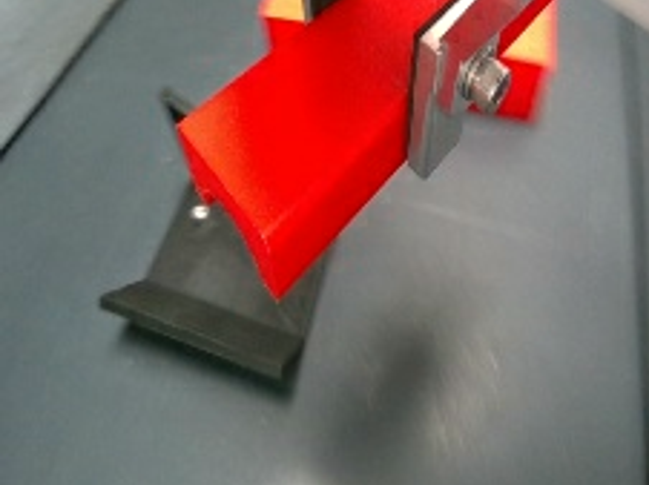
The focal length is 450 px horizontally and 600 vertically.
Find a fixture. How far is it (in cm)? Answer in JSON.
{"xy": [208, 299], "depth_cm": 30.0}
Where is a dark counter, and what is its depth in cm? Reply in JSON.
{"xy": [547, 431], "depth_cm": 26.1}
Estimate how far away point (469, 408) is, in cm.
26.9
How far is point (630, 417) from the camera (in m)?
0.262
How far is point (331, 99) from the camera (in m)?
0.131
